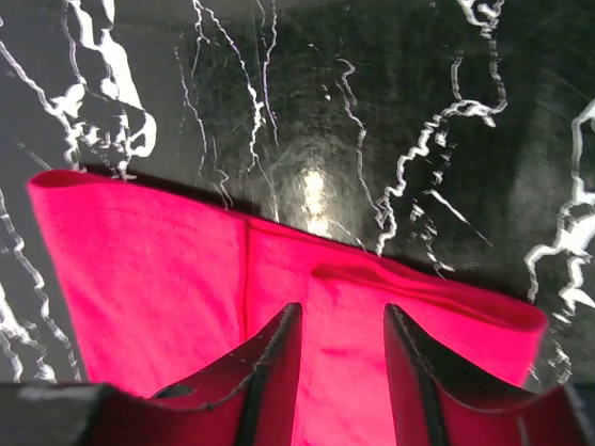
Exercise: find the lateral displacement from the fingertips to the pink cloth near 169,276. Should be 8.5 centimeters to the left.
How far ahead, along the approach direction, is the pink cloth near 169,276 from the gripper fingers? Around 4.5 centimeters to go.
